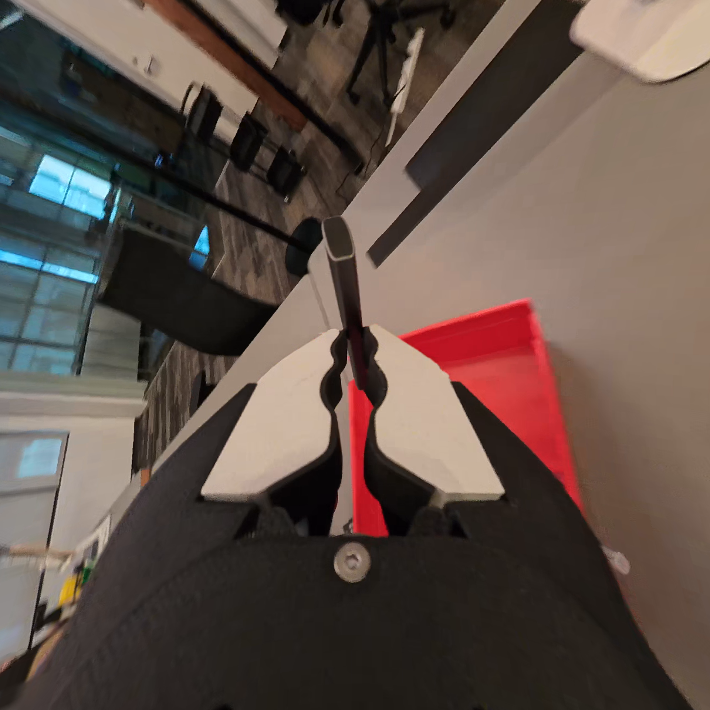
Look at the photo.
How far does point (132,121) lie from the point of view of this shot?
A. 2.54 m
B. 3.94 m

B

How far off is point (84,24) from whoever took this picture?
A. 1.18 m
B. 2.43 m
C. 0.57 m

B

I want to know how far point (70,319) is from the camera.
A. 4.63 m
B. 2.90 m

A

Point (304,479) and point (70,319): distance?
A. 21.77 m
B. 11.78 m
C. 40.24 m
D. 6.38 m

D

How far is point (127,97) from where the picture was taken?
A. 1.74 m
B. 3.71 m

B

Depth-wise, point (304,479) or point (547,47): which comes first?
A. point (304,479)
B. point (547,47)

A

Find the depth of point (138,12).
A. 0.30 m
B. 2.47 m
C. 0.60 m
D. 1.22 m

B

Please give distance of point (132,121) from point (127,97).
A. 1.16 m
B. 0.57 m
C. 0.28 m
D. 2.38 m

C

